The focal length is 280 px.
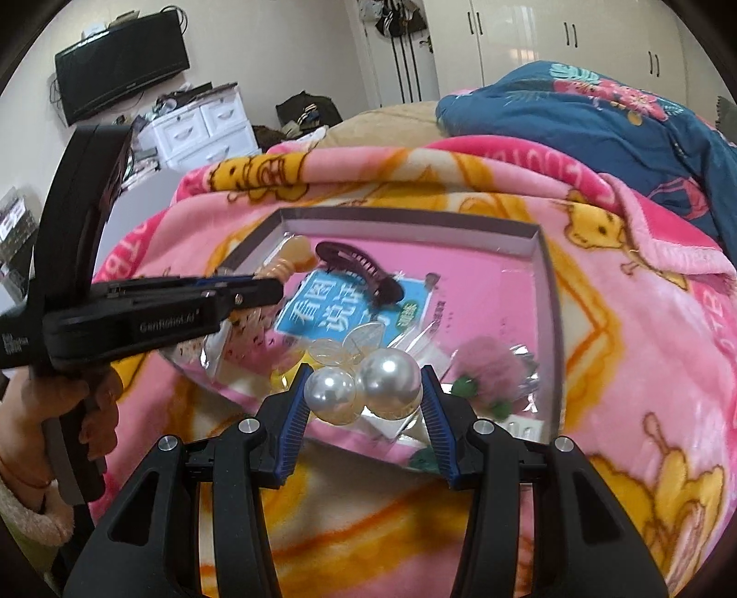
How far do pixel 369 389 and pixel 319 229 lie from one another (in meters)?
0.270

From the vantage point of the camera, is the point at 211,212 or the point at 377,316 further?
the point at 211,212

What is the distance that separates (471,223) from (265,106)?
84.60 inches

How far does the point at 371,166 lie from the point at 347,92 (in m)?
2.861

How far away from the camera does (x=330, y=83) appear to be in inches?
83.71

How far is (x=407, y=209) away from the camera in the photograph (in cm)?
27.7

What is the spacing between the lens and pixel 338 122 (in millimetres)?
1855

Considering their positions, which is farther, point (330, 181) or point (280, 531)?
point (330, 181)

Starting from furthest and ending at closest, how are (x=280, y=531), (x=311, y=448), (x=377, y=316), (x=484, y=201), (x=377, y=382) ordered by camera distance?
1. (x=484, y=201)
2. (x=377, y=316)
3. (x=311, y=448)
4. (x=280, y=531)
5. (x=377, y=382)

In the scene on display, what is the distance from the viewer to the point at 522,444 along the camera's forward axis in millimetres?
68

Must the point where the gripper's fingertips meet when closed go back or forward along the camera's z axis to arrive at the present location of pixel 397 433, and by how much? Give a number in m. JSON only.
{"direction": "forward", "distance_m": 0.033}

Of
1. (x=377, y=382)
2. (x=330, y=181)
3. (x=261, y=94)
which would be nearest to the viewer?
(x=377, y=382)

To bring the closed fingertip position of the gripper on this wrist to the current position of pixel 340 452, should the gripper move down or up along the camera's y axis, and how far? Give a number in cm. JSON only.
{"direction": "down", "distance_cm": 5.8}

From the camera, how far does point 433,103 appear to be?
1.164m

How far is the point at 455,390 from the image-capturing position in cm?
13.2

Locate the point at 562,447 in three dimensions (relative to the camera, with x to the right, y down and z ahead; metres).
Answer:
(0.057, 0.042, 0.059)

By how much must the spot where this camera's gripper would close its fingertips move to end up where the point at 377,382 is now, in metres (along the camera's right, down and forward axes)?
(0.003, -0.010, -0.037)

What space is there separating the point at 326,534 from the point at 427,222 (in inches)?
10.99

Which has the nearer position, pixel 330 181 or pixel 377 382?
pixel 377 382

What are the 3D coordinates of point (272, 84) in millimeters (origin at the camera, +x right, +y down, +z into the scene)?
(-716, -1677, 1601)

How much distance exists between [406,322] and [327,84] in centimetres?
284.0

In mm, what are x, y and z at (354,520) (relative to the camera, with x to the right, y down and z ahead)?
(-6, 125, 127)

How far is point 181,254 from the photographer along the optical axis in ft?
1.236

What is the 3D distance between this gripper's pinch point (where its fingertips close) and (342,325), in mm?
103

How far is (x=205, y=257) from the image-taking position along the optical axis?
0.350m

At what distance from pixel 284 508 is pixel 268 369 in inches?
4.37

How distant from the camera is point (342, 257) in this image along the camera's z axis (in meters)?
0.265
